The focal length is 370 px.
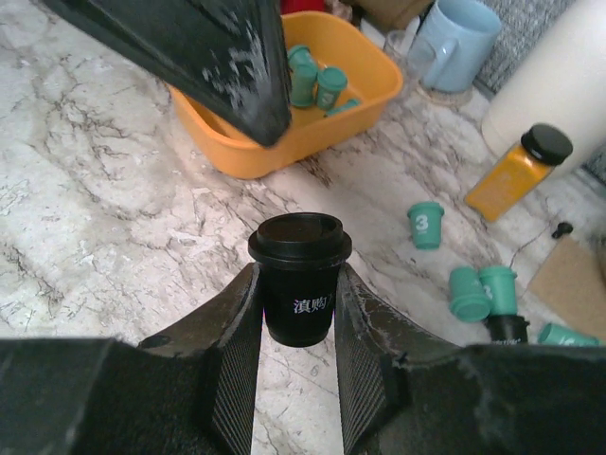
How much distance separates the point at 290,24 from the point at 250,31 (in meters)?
0.384

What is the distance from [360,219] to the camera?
1.258 ft

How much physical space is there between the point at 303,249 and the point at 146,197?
10.94 inches

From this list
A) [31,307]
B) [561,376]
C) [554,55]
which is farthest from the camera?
[554,55]

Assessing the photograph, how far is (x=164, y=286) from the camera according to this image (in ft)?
1.010

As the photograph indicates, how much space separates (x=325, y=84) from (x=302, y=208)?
148 mm

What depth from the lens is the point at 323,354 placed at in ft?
1.001

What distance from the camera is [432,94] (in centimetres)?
51.3

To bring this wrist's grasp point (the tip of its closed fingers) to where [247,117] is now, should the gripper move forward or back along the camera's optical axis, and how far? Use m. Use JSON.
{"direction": "back", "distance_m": 0.034}

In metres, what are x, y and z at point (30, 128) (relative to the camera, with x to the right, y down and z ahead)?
(-0.269, -0.099, 0.361)

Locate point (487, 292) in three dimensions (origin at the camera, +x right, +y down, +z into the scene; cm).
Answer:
(16.9, 5.8, 34.3)

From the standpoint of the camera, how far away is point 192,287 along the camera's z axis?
312mm

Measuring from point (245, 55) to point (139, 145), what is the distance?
1.023 feet

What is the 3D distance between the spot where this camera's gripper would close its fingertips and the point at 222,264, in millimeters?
192

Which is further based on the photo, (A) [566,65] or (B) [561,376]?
(A) [566,65]

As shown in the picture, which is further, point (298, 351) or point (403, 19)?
point (403, 19)

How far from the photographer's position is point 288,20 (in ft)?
1.420

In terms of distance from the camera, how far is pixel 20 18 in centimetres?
43.8

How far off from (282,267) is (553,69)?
422 millimetres

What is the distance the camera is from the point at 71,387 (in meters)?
0.031

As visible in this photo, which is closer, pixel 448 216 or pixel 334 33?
pixel 448 216

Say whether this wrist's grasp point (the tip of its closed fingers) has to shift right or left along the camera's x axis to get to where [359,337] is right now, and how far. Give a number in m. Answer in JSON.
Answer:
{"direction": "right", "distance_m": 0.017}

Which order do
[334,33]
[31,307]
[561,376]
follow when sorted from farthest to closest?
1. [334,33]
2. [31,307]
3. [561,376]

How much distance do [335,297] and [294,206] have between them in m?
0.272

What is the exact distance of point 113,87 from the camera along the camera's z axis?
410 mm

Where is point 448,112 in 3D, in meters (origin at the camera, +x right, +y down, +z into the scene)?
(0.196, -0.160, 0.506)

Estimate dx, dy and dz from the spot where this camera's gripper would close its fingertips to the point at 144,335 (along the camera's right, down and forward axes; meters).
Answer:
(-0.118, 0.063, 0.136)
